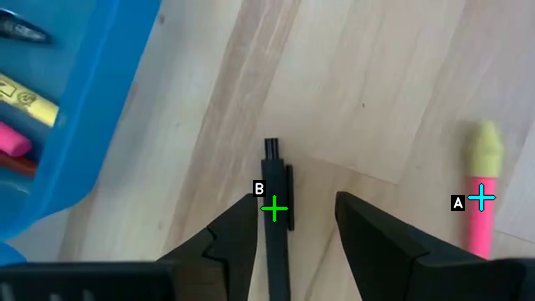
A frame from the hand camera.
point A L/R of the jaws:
right
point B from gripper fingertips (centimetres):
1.2
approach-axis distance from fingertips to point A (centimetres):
0.6
